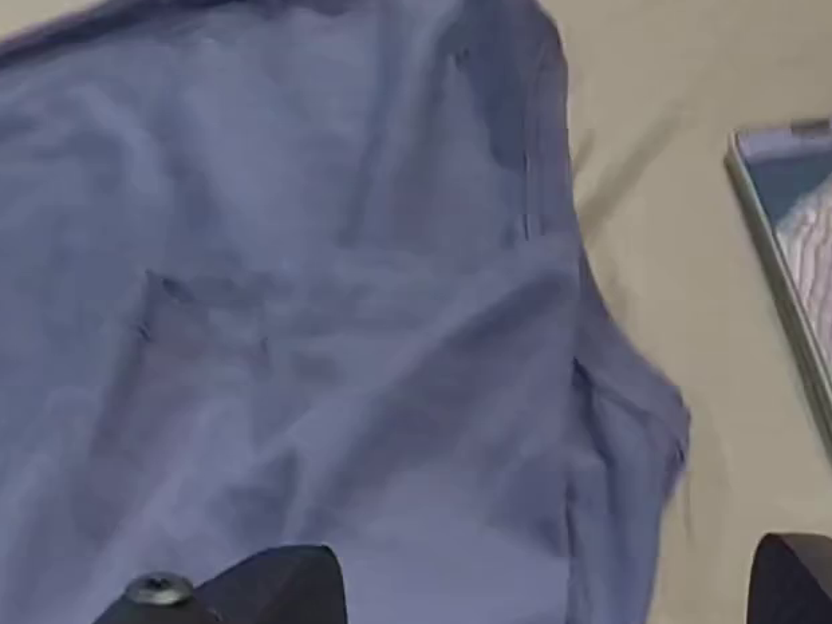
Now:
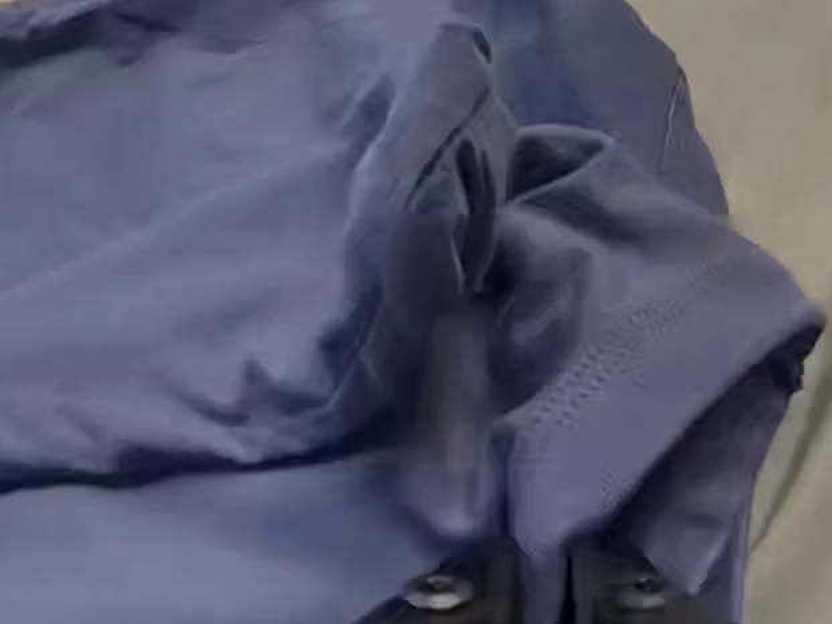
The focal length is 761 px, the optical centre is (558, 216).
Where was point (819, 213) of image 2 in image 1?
[615, 102]
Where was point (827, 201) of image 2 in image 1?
[621, 98]
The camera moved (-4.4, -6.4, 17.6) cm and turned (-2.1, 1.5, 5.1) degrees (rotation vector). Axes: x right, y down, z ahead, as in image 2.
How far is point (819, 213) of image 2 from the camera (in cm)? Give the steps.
In image 1: (615, 102)
Lens distortion: too large to triangulate
Depth by eye ~ 15.5 cm
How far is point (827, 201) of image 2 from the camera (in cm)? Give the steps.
In image 1: (621, 98)
Lens distortion: too large to triangulate
Depth by eye ~ 15.7 cm
